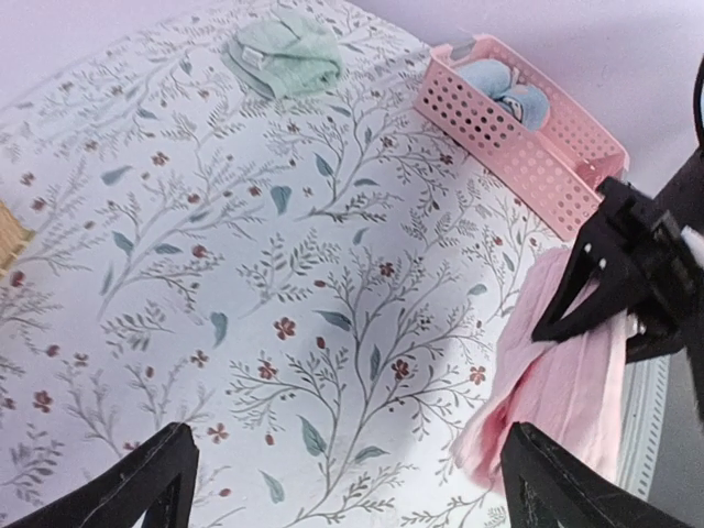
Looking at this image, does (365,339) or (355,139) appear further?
(355,139)

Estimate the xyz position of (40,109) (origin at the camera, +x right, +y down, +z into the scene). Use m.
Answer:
(-0.351, -0.170, 0.303)

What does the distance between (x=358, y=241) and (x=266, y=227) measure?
8.1 centimetres

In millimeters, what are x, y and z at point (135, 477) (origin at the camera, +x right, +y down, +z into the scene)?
(-47, 49, 65)

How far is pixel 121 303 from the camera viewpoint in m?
0.248

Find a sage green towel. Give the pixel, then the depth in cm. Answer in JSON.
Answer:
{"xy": [287, 55], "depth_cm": 40.9}

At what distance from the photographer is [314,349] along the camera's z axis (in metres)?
0.276

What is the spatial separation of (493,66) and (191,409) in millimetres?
551

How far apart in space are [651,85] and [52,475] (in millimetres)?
879

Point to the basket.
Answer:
(551, 143)

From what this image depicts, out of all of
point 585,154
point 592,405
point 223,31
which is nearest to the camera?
point 592,405

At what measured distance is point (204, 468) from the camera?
213 millimetres

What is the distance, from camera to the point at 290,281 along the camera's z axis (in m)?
0.297

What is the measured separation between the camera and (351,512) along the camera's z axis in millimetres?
224

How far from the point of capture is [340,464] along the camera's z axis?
239 mm

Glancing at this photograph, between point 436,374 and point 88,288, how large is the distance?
0.288m

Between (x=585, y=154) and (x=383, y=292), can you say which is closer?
(x=383, y=292)

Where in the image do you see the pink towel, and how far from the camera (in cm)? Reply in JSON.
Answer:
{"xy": [561, 385], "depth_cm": 15.2}

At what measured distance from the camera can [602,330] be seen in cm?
16.1

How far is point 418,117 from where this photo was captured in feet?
1.483
